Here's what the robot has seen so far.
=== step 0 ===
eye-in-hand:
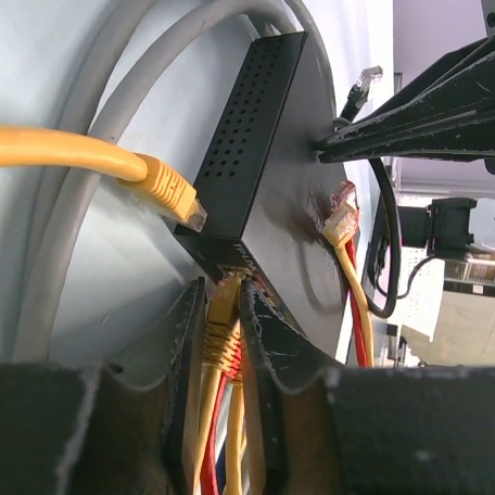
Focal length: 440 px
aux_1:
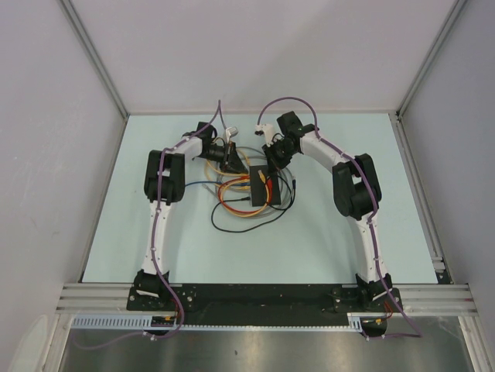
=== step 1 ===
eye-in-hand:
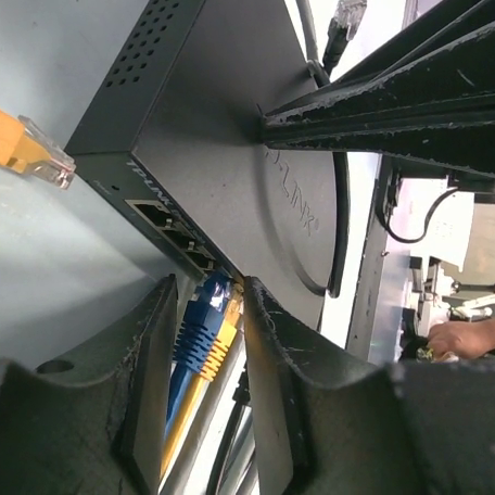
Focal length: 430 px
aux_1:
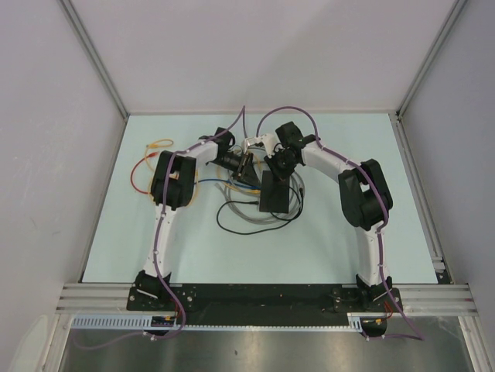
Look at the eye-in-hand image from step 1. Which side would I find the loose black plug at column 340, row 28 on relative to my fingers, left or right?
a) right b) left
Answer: a)
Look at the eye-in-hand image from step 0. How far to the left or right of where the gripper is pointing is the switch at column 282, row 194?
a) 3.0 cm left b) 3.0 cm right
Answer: b)
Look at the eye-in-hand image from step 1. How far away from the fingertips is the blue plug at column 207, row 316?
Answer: 1.0 cm
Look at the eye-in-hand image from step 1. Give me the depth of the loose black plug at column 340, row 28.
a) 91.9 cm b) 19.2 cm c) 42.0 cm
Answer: b)
